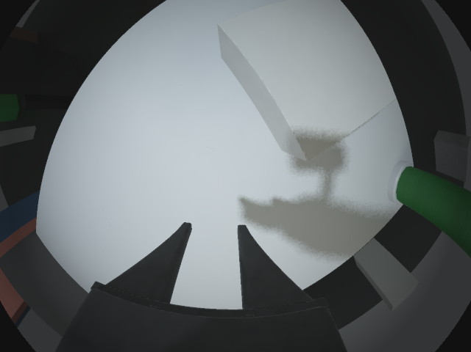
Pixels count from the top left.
Q: Where along the depth axis is the box near (306, 71), counting from the camera?
[A] 6.5 inches
[B] 4.2 inches
A: B
Q: Determine whether pixel (190, 215) is located at a distance greater than 5.5 inches from the camera.
[A] Yes
[B] No
A: A
Q: What depth would a depth sensor at the camera report for pixel (161, 108)?
[A] 5.1 inches
[B] 10.0 inches
[C] 7.1 inches
[D] 14.0 inches
A: C
Q: Find the distance between pixel (310, 153) and the camera.
[A] 4.9 inches
[B] 8.1 inches
A: A
Q: Depth to pixel (354, 56), please.
[A] 7.7 inches
[B] 3.9 inches
A: B
